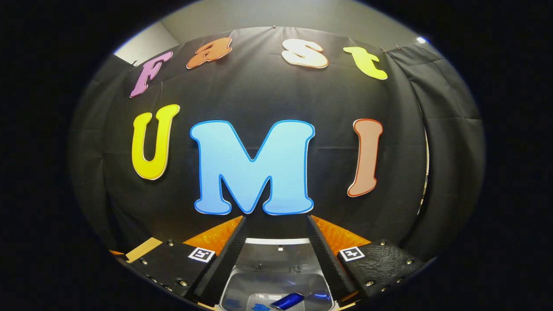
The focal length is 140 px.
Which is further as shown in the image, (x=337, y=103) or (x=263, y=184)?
(x=337, y=103)

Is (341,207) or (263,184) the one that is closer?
(263,184)

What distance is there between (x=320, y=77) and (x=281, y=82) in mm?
149

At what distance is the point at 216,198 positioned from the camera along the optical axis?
0.343m

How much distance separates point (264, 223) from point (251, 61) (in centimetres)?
63.3

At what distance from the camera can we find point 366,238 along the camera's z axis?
0.425m

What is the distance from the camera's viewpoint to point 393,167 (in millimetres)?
408

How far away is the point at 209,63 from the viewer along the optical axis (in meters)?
0.396

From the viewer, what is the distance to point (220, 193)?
1.127 feet

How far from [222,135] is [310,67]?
0.419 m

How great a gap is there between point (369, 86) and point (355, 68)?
4.56 inches

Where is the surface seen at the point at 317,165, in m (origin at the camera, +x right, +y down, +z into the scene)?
(0.115, 0.032, 0.380)

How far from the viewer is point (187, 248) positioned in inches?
2.32

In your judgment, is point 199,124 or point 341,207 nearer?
point 199,124

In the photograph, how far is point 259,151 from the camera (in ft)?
1.174

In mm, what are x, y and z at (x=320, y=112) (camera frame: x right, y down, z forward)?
(132, -149, 390)

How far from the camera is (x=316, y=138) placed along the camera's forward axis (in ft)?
1.254

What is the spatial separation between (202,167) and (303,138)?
0.293 meters

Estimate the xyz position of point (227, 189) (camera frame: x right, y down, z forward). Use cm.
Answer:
(-13.1, 10.1, 34.6)

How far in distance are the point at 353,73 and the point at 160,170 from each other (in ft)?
2.733

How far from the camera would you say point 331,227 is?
111mm
